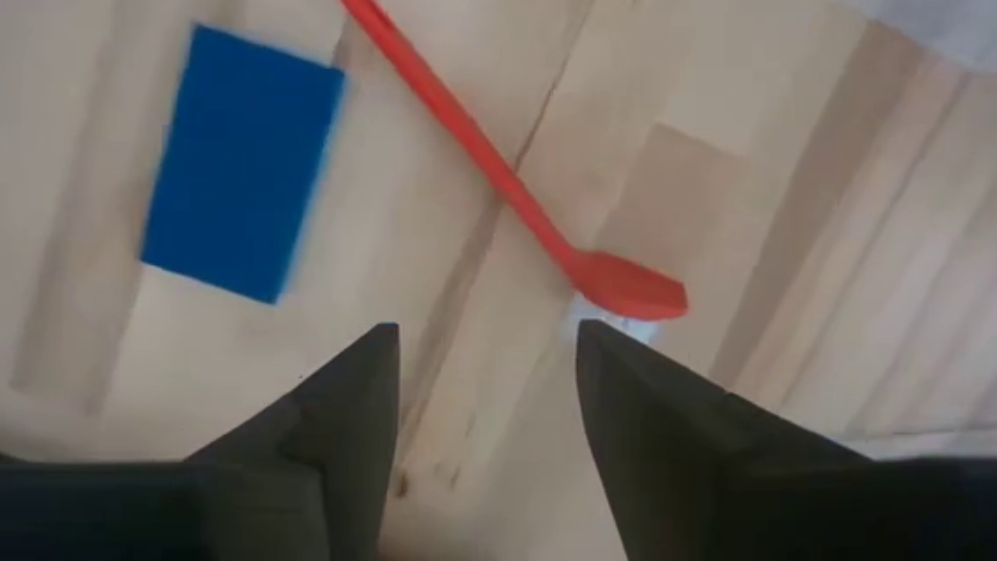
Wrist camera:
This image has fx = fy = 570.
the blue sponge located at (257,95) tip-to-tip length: 10.2cm.
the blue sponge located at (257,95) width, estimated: 6.3cm.
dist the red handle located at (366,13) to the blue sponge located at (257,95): 5.6cm.
